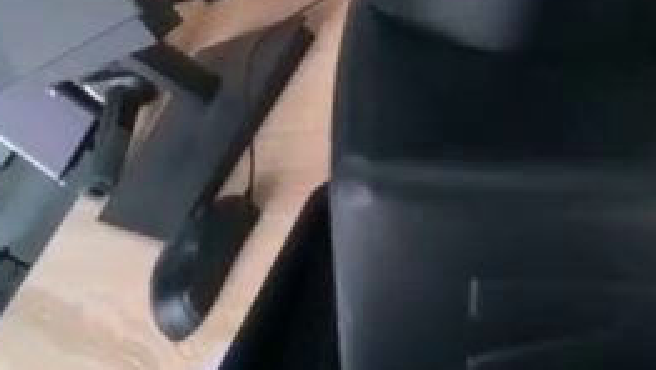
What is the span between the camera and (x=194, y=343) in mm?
449

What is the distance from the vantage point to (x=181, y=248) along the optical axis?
477mm

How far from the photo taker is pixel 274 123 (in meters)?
0.560

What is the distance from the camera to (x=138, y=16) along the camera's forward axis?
41.5cm

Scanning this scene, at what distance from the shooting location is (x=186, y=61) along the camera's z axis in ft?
2.201

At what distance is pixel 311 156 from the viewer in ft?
1.592
